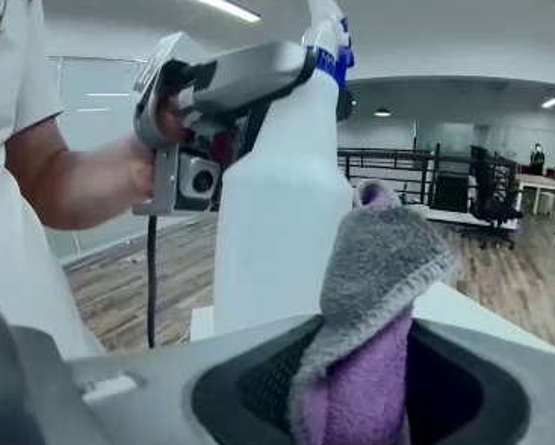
Which is at a greater distance from the camera, the bottle at [277, 208] or pixel [484, 265]? Tell me briefly. -> Pixel [484, 265], by depth.
Please compute the straight-line distance between the bottle at [277, 208] and pixel [174, 56]. Use inches. Round it. Tell me briefly. -> Estimated: 6 in.
how far is pixel [508, 227] from pixel [232, 144] in real life
Use inches. Round it. Tell me briefly. -> Just about 138 in.
I want to know how far pixel [502, 62] is from the camera. Use inches. Round it. Tell me briefly. -> About 58 in.
So how far away from us is pixel [251, 238] in this picture? Use inches. Round it. Tell me briefly. -> Estimated at 5 in.
